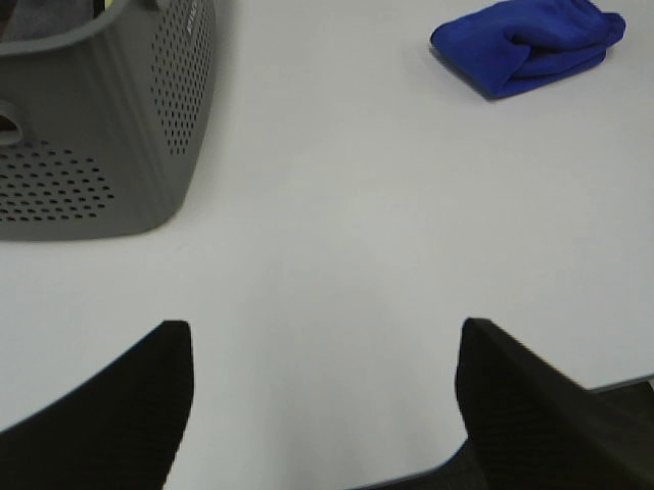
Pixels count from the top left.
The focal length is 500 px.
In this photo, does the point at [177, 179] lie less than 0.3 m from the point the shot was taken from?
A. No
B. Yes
A. No
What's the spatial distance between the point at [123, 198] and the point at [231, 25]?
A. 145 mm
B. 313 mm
B. 313 mm
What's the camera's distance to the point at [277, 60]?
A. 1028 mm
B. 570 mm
B. 570 mm
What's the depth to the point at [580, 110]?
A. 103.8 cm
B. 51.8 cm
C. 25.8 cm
B. 51.8 cm
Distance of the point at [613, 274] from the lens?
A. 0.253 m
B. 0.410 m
B. 0.410 m
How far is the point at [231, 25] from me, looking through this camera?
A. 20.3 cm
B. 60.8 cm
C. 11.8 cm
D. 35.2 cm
B. 60.8 cm
